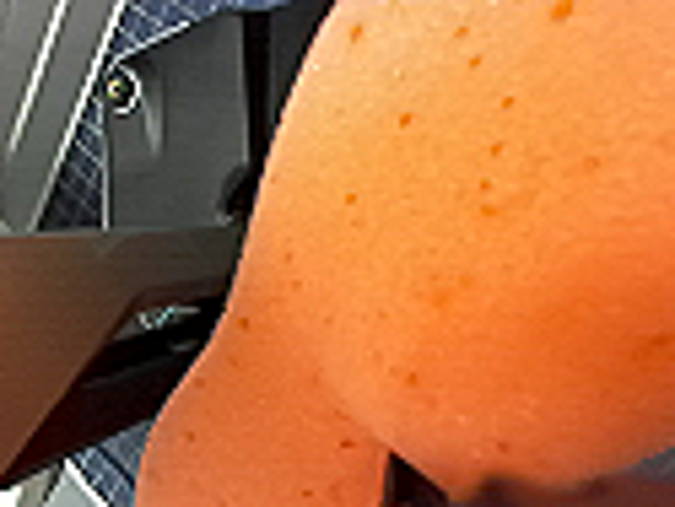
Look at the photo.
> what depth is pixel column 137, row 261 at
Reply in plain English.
Pixel column 137, row 261 lies at roughly 0.270 meters from the camera.
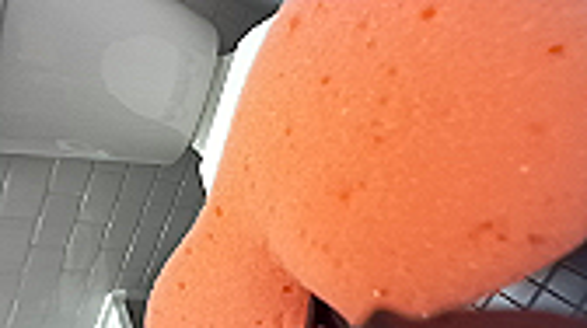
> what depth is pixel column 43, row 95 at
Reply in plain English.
Pixel column 43, row 95 lies at roughly 0.495 meters from the camera.
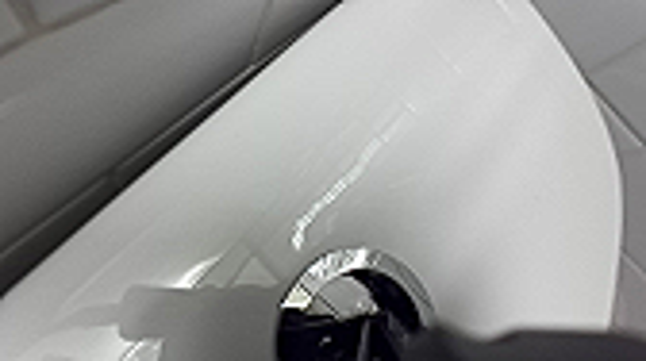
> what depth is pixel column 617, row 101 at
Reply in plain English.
Pixel column 617, row 101 lies at roughly 0.266 meters from the camera.
